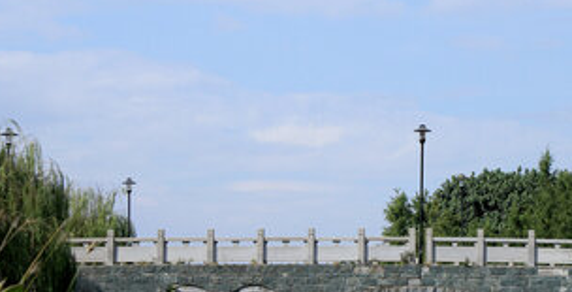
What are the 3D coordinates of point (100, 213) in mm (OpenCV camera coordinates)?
(-6369, 2329, 47586)

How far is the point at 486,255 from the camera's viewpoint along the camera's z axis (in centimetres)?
4271

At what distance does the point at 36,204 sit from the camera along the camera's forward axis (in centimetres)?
2951

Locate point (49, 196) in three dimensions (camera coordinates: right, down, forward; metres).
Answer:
(-5.57, 1.20, 32.67)

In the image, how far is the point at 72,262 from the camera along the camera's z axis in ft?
106

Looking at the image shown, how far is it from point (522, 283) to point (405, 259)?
3646mm

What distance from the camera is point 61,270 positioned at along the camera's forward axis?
3043 cm

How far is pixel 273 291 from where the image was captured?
43.5 m

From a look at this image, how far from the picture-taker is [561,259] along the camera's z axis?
139 feet

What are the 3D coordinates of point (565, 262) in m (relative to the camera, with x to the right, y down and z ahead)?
(8.83, 3.68, 43.59)

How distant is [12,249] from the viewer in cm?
2555

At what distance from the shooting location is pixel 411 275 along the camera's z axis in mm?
42487

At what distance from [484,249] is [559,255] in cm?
231

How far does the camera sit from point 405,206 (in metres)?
79.4
